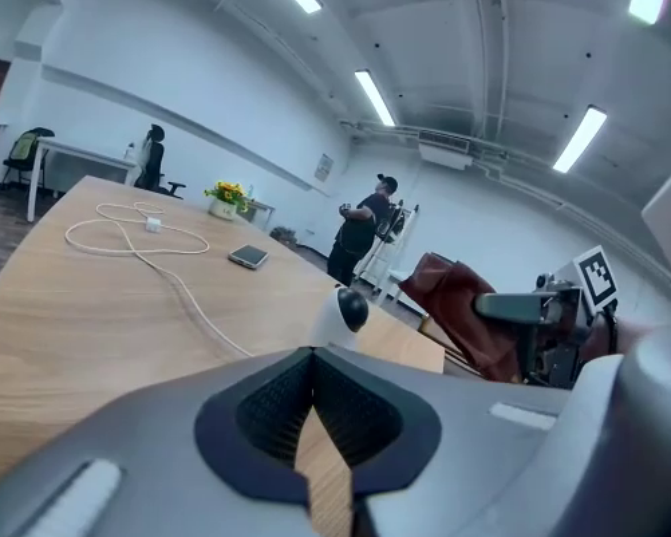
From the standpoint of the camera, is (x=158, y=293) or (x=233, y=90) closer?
(x=158, y=293)

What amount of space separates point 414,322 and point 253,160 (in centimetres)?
384.7

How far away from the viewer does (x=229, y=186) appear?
2.598ft

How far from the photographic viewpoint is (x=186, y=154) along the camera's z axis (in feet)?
6.897

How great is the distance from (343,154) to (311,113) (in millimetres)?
1404

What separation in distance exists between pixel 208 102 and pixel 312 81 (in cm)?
186.8

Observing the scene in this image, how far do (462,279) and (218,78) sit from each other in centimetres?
347.6

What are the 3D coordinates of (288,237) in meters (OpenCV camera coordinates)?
(-0.971, -0.639, 4.082)

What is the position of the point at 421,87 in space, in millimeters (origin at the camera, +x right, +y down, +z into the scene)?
(1419, -2744, 2361)

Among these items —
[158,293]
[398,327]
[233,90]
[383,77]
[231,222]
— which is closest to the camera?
[158,293]

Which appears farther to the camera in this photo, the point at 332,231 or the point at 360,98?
the point at 332,231

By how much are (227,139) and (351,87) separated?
2.357m

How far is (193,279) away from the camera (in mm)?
308

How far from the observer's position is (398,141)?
3.945 m

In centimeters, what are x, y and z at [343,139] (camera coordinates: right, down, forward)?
(24.7, -301.3, 423.3)

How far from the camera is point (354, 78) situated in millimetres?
2541

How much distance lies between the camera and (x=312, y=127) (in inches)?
135.15

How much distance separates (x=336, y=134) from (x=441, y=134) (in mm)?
2264

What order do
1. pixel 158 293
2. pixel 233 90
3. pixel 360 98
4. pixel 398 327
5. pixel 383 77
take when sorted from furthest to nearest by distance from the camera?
pixel 360 98, pixel 383 77, pixel 233 90, pixel 398 327, pixel 158 293

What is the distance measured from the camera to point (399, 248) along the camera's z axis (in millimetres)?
3939

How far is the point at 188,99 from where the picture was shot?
66.23 inches

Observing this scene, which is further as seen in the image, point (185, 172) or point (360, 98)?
point (360, 98)

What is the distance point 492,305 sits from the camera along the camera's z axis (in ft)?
0.647
